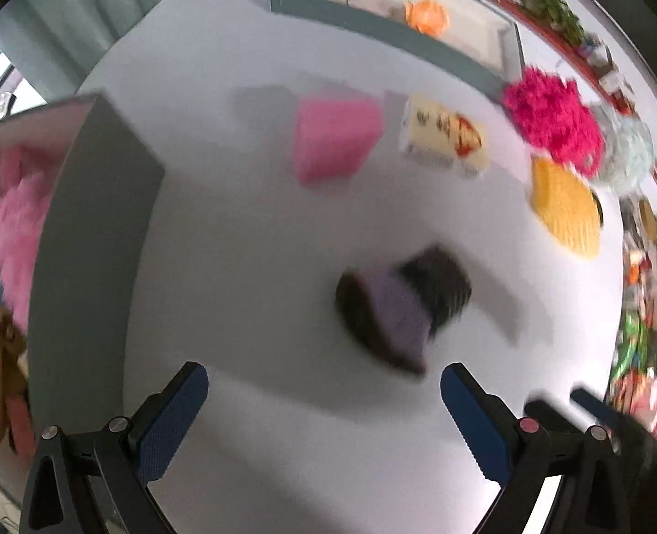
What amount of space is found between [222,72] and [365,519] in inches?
15.71

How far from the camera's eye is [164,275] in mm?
167

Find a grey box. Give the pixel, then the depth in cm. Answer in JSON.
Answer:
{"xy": [91, 254], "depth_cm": 11.9}

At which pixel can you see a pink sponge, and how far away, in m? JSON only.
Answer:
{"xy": [337, 138], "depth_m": 0.128}

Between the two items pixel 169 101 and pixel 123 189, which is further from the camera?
pixel 169 101

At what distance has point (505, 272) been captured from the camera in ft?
0.67

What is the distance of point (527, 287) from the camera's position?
0.20 meters

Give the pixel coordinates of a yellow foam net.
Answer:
(564,208)

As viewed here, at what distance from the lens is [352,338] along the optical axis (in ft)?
0.59

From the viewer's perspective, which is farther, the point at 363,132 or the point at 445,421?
the point at 445,421

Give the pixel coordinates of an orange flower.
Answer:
(426, 13)

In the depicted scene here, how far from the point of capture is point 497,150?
0.710ft

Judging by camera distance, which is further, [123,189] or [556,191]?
[556,191]

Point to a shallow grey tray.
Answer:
(390, 29)

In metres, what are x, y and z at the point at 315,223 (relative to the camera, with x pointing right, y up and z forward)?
(-0.008, 0.028, 0.185)

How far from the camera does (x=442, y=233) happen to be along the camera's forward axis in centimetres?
19.7

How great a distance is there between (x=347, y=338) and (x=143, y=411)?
0.440 feet

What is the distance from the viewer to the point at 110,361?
5.68 inches

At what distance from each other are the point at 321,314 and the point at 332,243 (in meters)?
0.05

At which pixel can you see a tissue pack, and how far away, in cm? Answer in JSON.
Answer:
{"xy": [445, 136], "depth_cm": 18.4}

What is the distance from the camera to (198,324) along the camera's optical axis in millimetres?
167

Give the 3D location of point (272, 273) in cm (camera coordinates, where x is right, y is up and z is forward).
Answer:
(-3.5, -0.4, 17.7)

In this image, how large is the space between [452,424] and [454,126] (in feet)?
0.77
